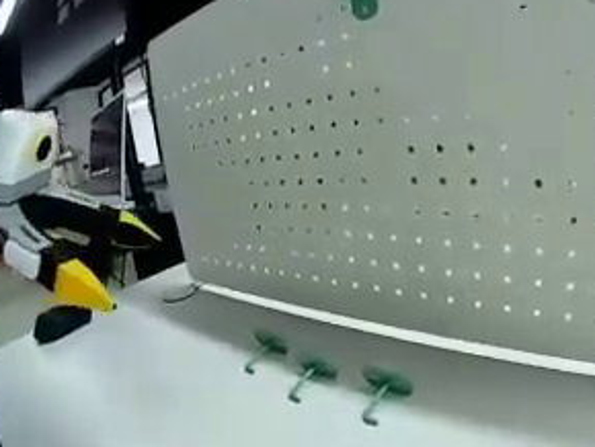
From the surface at <72, 214>, how far is the surface at <298, 300>, in centimetres? Just the number. -> 26.2
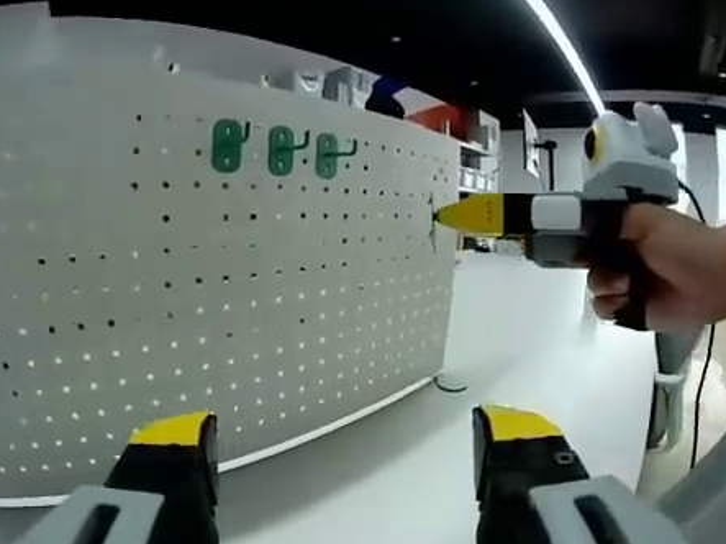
From the surface at <495, 394>, how far is the surface at <420, 187>, in centimetres? Just the number. -> 32.9
